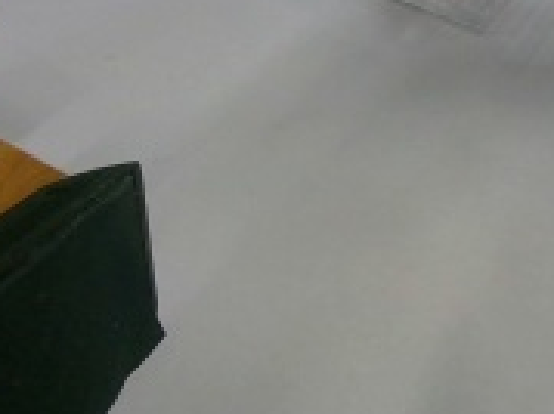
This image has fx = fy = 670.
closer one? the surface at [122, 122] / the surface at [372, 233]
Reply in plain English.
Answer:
In the comparison between the surface at [122, 122] and the surface at [372, 233], the closer to the camera is the surface at [372, 233].
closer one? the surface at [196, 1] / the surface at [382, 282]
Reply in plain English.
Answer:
In the comparison between the surface at [196, 1] and the surface at [382, 282], the closer to the camera is the surface at [382, 282].
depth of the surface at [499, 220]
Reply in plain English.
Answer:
As far as I can tell, the surface at [499, 220] is 27.6 cm from the camera.
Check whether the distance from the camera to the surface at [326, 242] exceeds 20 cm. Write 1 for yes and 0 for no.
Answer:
1
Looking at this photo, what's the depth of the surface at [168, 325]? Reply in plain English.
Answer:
The depth of the surface at [168, 325] is 24.9 cm.
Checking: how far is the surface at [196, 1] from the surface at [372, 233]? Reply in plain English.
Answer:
The real-world distance between the surface at [196, 1] and the surface at [372, 233] is approximately 18.9 cm.
